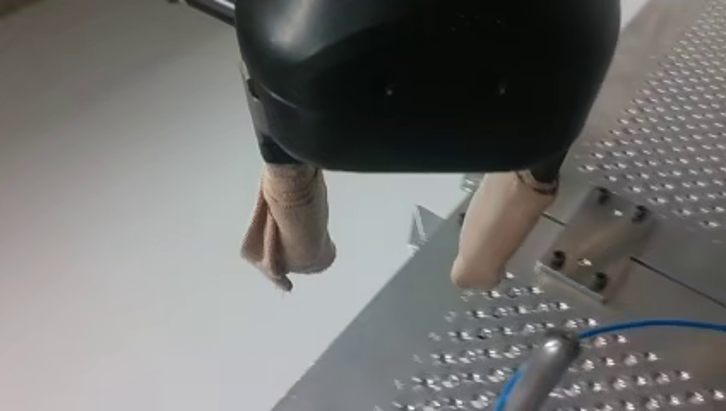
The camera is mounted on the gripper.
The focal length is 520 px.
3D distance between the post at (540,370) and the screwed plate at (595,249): 9.3 inches
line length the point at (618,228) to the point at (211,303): 11.8 inches
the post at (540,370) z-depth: 6.6 inches
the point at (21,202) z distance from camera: 16.3 inches
